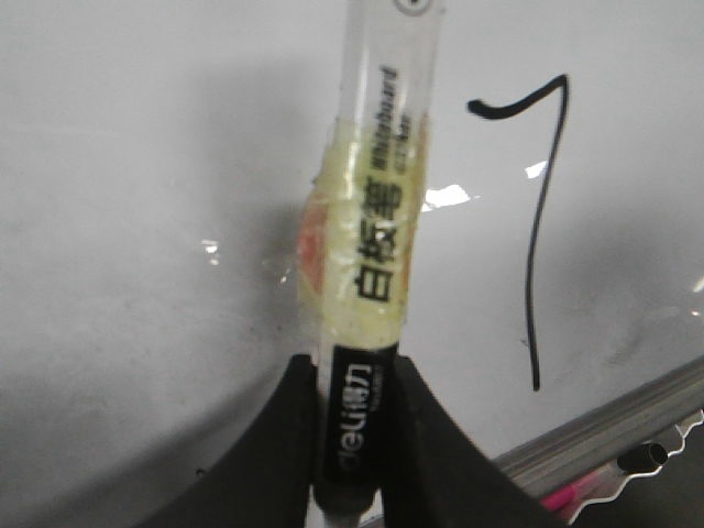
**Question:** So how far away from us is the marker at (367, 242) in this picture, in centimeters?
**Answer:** About 8.6 centimeters.

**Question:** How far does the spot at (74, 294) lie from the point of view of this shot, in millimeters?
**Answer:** About 120 millimeters.

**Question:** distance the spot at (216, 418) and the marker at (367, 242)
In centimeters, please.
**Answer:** About 7.6 centimeters.

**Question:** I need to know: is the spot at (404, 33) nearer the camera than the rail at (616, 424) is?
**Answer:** Yes.

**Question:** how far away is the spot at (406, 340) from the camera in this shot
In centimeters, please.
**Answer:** About 15.9 centimeters.

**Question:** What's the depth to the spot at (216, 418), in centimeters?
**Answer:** About 13.6 centimeters.

